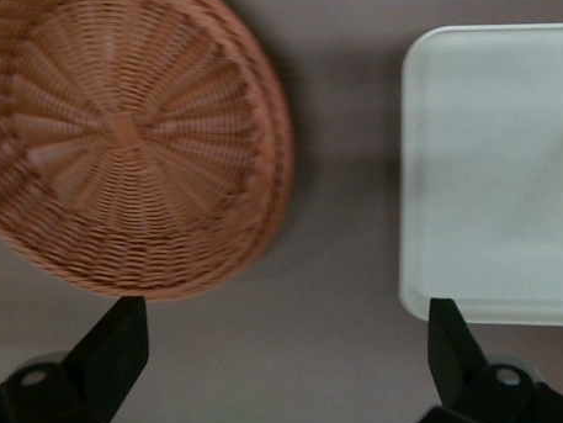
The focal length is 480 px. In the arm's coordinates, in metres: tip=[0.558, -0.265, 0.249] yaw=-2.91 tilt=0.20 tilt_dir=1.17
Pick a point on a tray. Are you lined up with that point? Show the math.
Tray: at (497, 169)
Spot straight below the gripper: (345, 117)
Error right in the image ≈ 0.126 m
Error up in the image ≈ -0.042 m
Image right, in the arm's axes = (cos(yaw), sin(yaw)) = (cos(-2.91), sin(-2.91)) = (-0.973, -0.230)
Image up, in the arm's axes = (-sin(yaw), cos(yaw)) = (0.230, -0.973)
Move = error right × image right + error up × image up = 0.126 × (-0.973, -0.230) + (-0.042) × (0.230, -0.973) = (-0.132, 0.012) m
Target = tip + move = (0.558, -0.265) + (-0.132, 0.012) = (0.426, -0.253) m
Length of the move = √((-0.132)² + 0.012²) = 0.133 m
Lined up (within 0.02 m)? 0.133 ≥ 0.02, so no
